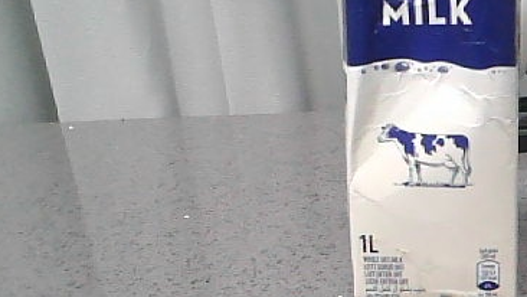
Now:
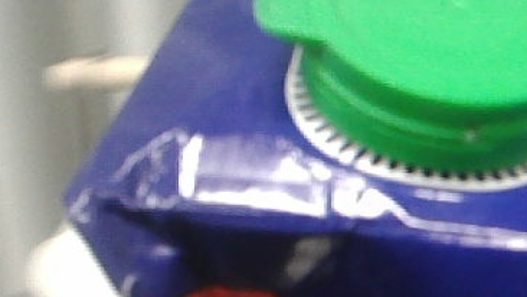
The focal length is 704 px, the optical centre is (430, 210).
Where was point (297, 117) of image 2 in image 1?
out of view
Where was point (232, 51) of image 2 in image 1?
out of view
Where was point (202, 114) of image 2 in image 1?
out of view
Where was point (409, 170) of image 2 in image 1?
out of view
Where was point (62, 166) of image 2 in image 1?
hidden
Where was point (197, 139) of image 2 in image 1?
out of view
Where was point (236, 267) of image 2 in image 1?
out of view
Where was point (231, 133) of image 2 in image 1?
out of view
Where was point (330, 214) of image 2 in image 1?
out of view
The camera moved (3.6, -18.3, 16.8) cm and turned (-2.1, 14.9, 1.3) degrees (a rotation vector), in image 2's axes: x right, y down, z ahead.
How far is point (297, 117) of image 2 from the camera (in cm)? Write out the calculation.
Same point in image 1: out of view, so can't triangulate
Depth by eye ≈ 6.5 cm
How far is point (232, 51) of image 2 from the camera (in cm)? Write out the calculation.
Same point in image 1: out of view, so can't triangulate
Depth by eye ≈ 7.2 cm
